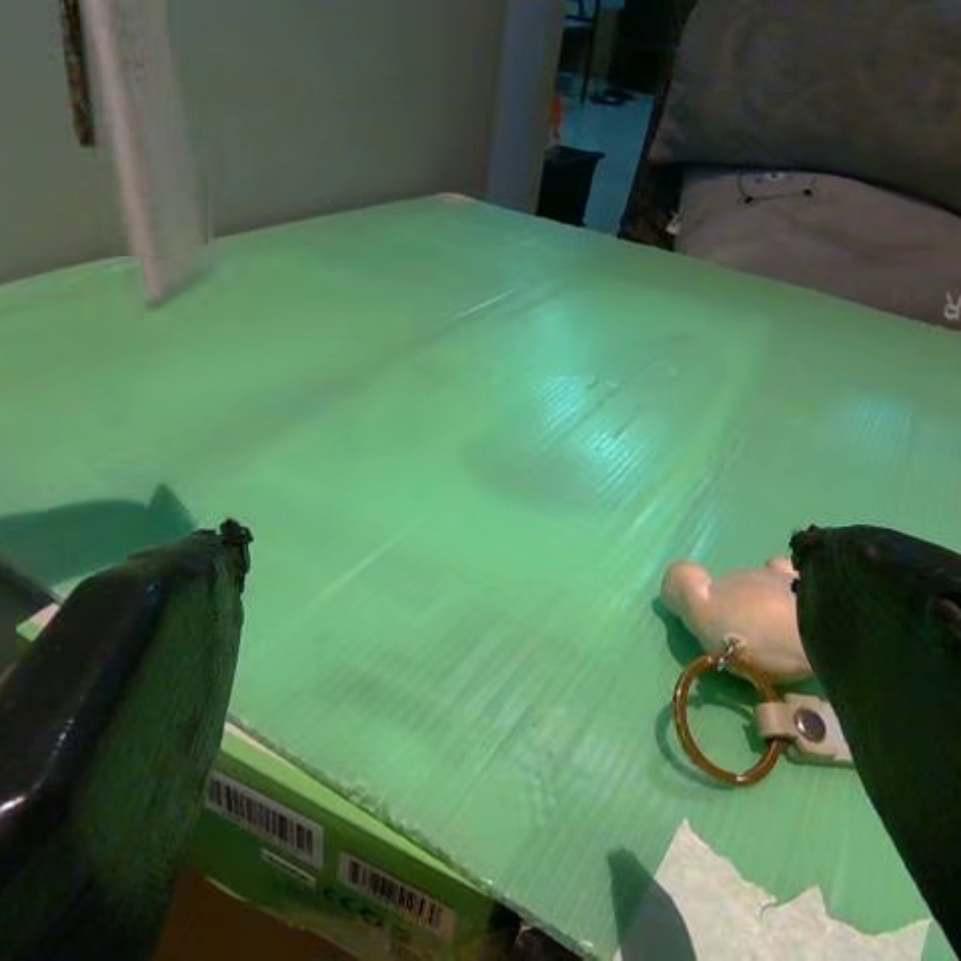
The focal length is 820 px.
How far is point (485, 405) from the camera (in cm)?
33.9
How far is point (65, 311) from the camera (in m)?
0.368
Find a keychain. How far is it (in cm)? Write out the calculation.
Pixel: (741, 615)
Endpoints: (727, 575), (769, 771)
Size in the image = √((769 − 727)² + (771 − 575)²) = 200 px
Physical size ≈ 4.7 cm
Depth = focal length × physical size / size in the image = 820 × 4.7 / 200 = 19.3 cm
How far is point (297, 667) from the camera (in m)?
0.201
